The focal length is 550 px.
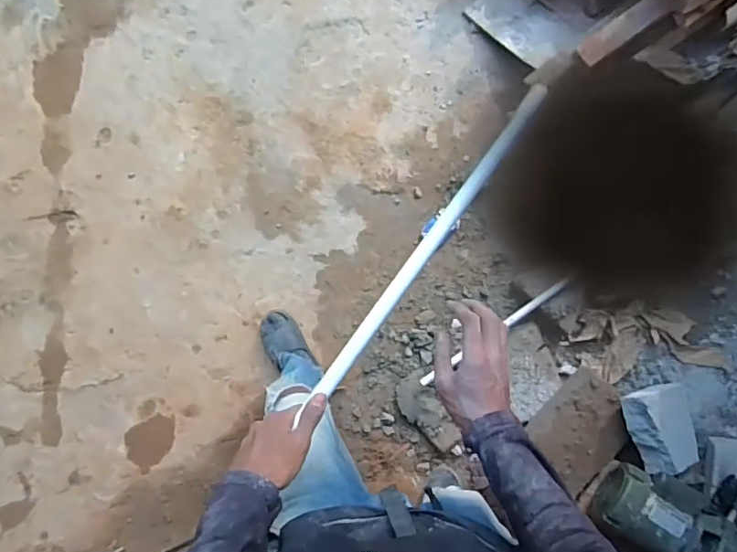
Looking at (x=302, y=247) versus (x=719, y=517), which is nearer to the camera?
(x=719, y=517)

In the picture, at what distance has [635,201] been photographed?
1.419 meters

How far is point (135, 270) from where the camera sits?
58.51 inches

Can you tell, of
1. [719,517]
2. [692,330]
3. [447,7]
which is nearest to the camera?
[719,517]

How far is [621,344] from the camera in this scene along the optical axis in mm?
1438

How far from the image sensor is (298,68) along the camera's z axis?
156.3 centimetres

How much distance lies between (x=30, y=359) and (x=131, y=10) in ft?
3.166

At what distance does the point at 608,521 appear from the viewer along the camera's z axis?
1176 mm

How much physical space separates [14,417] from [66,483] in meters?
0.223

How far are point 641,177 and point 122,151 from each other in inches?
53.63

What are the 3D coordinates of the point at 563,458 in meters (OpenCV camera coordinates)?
(0.488, 0.456, 1.311)

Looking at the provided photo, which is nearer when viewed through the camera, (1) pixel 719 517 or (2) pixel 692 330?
(1) pixel 719 517

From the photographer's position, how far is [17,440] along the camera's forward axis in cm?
145.2

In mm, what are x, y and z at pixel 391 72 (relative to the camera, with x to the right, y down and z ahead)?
(67, -551, 1559)

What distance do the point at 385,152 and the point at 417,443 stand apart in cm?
79.9

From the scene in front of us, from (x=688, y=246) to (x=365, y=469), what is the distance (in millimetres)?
1087

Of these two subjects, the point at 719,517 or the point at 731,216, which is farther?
the point at 731,216

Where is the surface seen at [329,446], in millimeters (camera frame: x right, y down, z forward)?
(-57, 256, 802)

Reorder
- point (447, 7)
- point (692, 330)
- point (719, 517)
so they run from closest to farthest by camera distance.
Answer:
point (719, 517) → point (692, 330) → point (447, 7)

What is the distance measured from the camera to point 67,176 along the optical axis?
152.1 centimetres

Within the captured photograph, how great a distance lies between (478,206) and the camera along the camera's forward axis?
1522 mm

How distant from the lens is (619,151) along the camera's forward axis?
138.9 centimetres

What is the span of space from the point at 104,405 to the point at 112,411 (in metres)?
0.029
